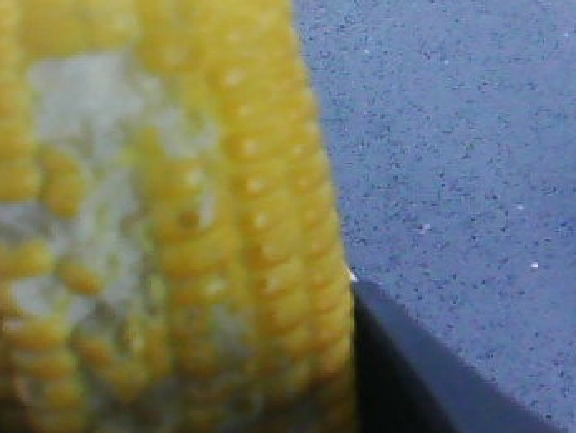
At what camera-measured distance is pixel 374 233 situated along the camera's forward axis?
452 millimetres

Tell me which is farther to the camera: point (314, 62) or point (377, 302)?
point (314, 62)

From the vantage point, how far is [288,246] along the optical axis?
0.095m

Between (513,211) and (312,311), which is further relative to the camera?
(513,211)

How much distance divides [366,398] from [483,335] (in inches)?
13.32

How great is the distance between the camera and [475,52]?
51.1cm

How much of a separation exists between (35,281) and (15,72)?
0.024 metres

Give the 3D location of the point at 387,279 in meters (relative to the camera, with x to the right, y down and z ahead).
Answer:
(0.050, 0.032, 0.441)

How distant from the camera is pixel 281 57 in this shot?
89mm

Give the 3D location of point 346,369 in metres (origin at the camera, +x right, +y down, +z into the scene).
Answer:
(0.007, 0.019, 0.107)

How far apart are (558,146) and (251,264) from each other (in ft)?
1.389

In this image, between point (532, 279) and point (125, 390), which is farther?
point (532, 279)

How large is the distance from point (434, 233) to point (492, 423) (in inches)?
14.71

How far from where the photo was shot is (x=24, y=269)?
8.9cm

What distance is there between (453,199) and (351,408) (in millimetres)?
367

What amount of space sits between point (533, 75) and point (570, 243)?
107 millimetres

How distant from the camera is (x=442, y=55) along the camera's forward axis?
1.664 feet

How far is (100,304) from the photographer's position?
0.092 meters

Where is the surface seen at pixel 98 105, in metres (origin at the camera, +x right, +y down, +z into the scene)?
(-0.020, -0.012, 0.086)

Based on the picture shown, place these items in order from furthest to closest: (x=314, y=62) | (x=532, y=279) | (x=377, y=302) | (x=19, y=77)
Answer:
(x=314, y=62)
(x=532, y=279)
(x=377, y=302)
(x=19, y=77)

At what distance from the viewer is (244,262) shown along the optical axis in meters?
0.095

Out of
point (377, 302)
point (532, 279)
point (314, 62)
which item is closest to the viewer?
point (377, 302)

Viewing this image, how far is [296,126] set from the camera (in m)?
0.091
